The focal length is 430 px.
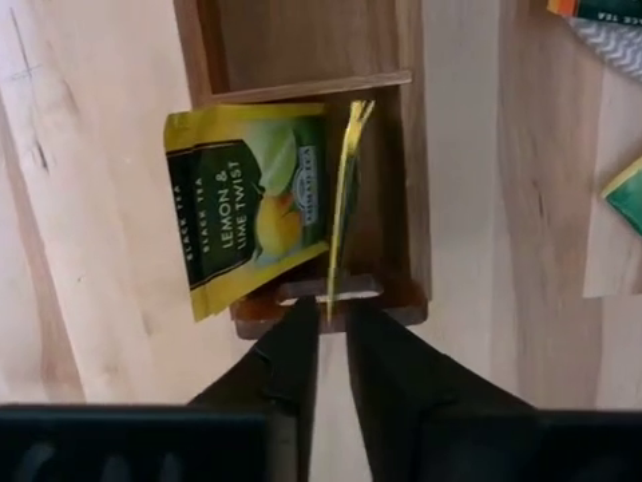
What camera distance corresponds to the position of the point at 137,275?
0.709ft

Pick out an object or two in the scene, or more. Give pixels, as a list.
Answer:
- yellow-green sachet (345,201)

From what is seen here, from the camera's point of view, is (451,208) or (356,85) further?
(451,208)

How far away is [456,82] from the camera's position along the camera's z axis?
19.1 centimetres

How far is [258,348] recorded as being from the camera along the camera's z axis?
0.07 m

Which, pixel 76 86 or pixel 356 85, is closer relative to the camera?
pixel 356 85

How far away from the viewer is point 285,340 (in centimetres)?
7.8

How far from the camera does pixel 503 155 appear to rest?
19.9cm

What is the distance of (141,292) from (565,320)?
214 millimetres

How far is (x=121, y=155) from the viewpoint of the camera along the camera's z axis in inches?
7.88

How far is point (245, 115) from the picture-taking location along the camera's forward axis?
0.442 feet

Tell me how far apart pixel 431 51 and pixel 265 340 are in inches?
6.24

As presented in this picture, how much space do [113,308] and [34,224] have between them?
0.188 feet

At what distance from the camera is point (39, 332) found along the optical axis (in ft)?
0.74

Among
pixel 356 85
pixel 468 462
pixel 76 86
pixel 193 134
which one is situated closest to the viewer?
pixel 468 462

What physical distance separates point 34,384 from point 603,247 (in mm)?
307

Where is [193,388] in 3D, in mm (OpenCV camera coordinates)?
(-70, 81, 233)

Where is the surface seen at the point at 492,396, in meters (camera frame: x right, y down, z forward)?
(0.024, 0.022, 0.063)
